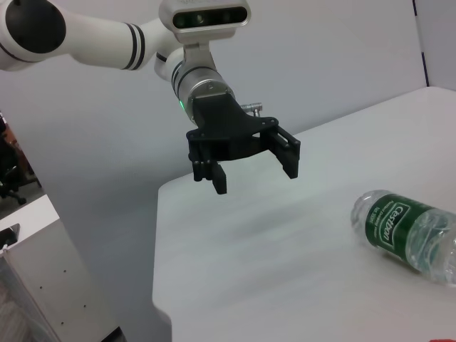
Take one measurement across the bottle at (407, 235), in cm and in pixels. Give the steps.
Actual span ≈ 5.8 cm
Edges: (400, 259), (419, 201)
Span in pixels = √((419 - 400)² + (259 - 201)²) = 61 px
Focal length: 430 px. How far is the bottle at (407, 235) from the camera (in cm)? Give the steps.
Distance = focal length × actual span / span in pixels = 430 × 5.8 / 61 = 40.9 cm
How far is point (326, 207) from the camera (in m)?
0.58
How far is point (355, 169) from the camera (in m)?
0.66
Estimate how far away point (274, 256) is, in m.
0.52
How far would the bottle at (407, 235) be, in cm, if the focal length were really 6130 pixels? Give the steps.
Distance = focal length × actual span / span in pixels = 6130 × 5.8 / 61 = 582.9 cm
